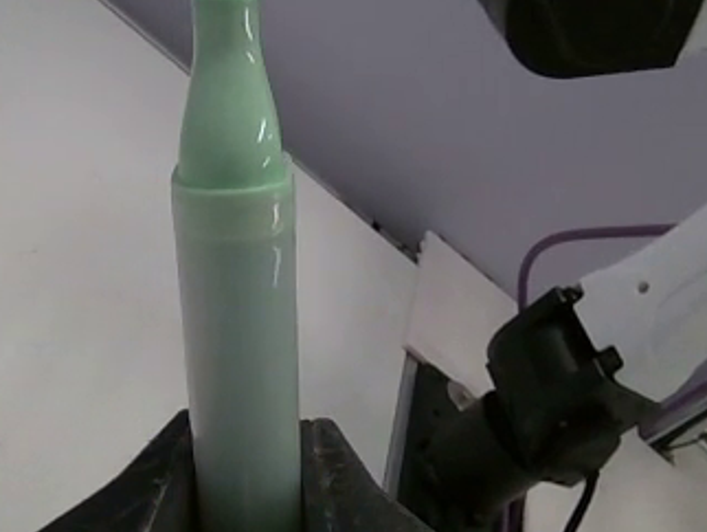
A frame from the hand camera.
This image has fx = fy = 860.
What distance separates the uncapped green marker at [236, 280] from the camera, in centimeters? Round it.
10 cm
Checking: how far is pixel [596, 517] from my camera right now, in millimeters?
654 mm
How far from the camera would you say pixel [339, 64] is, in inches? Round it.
29 in
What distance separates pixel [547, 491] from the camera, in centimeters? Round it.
63 cm
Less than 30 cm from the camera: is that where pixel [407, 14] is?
no
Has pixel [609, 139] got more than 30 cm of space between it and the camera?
yes
